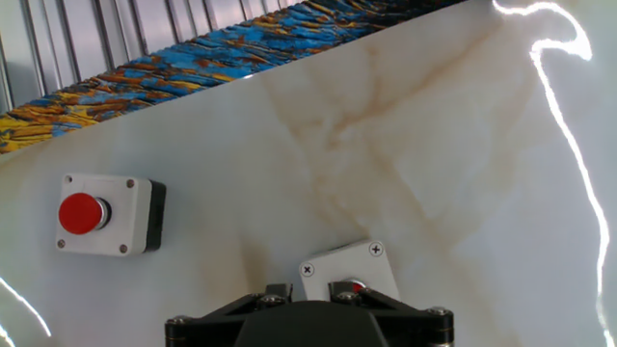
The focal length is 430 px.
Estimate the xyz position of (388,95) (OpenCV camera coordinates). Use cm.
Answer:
(8.2, -8.9, 46.3)

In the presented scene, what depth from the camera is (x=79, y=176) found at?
1.317 feet

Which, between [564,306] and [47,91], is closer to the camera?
[564,306]

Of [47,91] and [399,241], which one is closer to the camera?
[399,241]

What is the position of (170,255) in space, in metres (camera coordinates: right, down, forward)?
(-0.149, 0.080, 0.458)

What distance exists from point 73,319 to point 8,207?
14.2 cm

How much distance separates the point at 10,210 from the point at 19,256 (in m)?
0.051

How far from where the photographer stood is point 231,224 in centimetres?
45.8

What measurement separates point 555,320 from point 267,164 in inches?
12.96

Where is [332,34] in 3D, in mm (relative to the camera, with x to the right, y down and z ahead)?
(22, -157, 472)

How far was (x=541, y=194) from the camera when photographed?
1.457ft

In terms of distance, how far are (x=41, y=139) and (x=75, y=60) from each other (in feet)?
0.311

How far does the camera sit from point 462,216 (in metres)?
0.447

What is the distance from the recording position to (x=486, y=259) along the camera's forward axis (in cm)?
44.1

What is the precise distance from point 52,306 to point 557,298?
0.518 metres

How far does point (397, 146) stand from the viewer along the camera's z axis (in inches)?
18.00

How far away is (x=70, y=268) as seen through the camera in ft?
1.516

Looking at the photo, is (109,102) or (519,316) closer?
(519,316)

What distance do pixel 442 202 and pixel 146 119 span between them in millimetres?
328

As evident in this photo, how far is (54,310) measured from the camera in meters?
0.458

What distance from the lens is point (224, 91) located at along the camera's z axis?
0.473 metres
